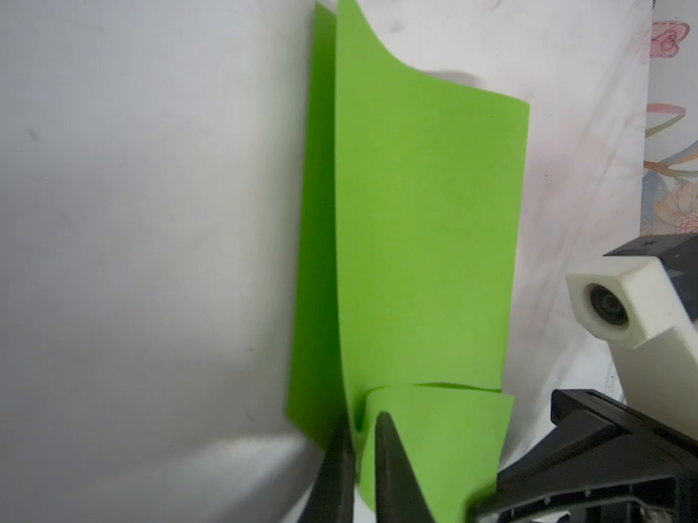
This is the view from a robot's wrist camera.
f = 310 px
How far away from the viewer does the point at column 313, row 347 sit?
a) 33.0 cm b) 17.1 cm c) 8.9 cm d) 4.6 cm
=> c
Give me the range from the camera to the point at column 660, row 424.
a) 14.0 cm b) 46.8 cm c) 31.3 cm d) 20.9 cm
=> a
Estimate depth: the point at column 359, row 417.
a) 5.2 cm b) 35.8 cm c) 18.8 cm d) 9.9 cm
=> d
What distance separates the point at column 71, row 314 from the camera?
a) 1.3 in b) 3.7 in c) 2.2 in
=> c
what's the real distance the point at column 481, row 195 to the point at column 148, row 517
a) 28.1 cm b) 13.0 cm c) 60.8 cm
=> b
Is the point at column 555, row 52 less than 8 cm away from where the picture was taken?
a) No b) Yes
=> a
